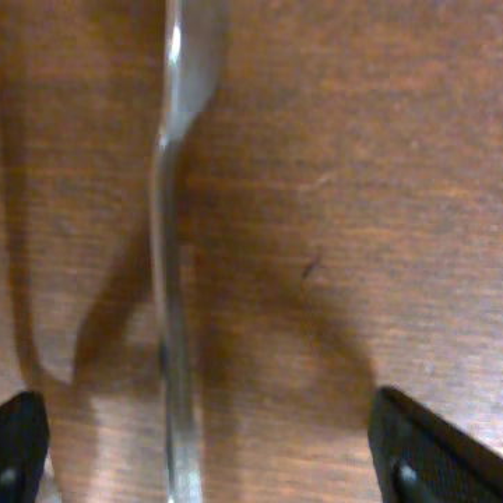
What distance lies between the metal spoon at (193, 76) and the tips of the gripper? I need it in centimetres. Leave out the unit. 7
